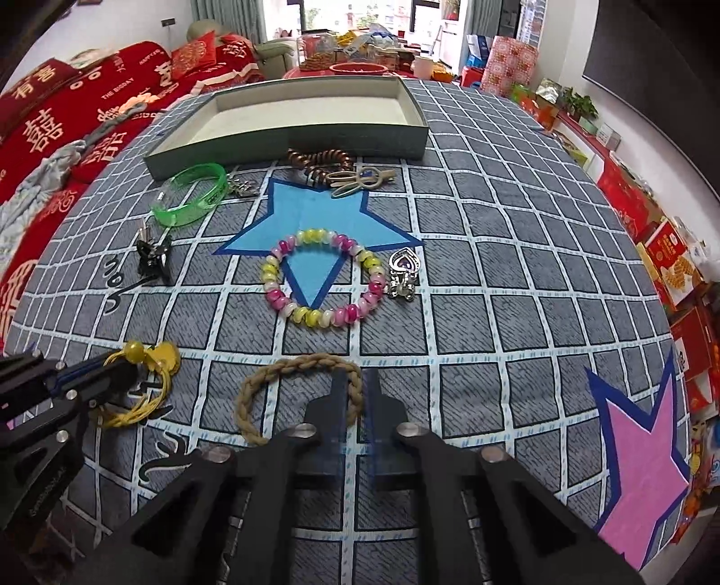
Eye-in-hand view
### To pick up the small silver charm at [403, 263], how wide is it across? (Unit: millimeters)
16 mm

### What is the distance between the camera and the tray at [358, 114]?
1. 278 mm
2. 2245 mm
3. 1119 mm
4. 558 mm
1

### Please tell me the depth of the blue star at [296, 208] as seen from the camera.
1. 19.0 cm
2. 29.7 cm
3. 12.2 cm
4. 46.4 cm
1

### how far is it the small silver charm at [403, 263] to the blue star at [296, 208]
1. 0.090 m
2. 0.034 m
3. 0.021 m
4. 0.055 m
1

